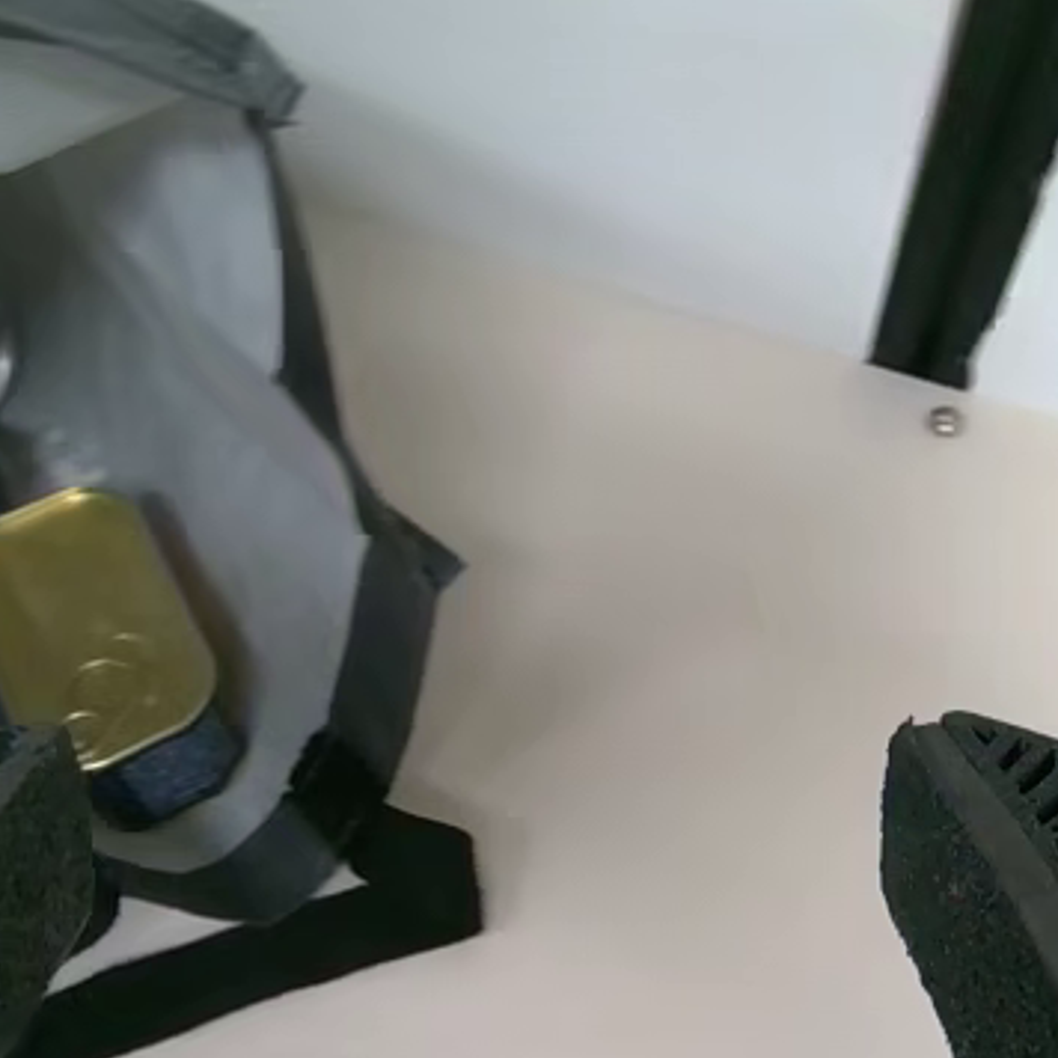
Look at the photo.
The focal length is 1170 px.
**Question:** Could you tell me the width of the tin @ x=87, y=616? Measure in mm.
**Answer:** 58 mm

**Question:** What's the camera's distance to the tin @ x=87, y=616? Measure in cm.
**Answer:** 34 cm

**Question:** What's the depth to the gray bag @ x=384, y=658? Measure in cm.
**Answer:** 33 cm

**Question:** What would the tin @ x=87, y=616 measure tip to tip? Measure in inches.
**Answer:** 4 in

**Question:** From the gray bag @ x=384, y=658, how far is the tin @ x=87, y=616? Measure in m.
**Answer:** 0.09 m

